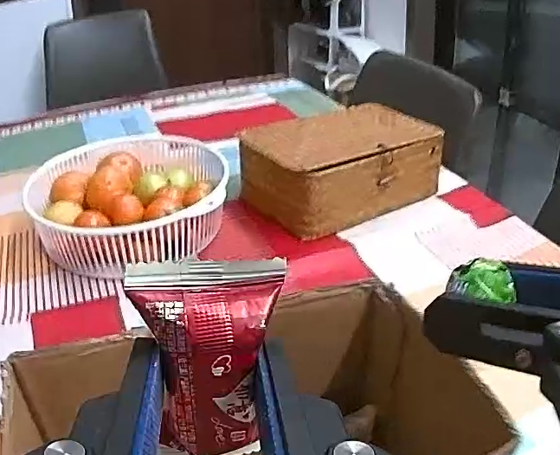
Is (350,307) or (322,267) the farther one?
(322,267)

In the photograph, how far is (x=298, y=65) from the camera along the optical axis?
2435 mm

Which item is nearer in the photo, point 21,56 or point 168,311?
point 168,311

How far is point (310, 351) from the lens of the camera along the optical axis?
1.105ft

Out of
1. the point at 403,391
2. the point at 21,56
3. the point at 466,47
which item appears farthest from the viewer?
the point at 466,47

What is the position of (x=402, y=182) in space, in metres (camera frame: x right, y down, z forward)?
(0.164, -0.058, 0.694)

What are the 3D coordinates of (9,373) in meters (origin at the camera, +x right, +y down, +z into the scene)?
(-0.145, 0.081, 0.255)

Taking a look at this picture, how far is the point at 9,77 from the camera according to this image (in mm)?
1712

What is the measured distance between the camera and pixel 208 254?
0.61 m

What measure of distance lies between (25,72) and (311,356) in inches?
70.84

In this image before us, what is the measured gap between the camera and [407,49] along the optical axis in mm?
2026

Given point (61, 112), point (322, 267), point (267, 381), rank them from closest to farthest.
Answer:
point (267, 381) → point (322, 267) → point (61, 112)

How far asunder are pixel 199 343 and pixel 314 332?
0.745 feet

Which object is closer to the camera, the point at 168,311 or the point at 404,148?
the point at 168,311

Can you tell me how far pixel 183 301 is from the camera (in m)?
0.12

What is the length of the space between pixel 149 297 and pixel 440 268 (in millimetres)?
523

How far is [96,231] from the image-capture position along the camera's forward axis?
52.8cm

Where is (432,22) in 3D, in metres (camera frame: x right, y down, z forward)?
(0.619, -0.798, 1.935)

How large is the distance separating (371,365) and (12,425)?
0.23 metres

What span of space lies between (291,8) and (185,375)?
8.056 ft

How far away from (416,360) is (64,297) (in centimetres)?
39.4

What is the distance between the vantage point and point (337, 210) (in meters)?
0.64

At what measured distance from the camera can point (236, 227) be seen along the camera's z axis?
0.67 m
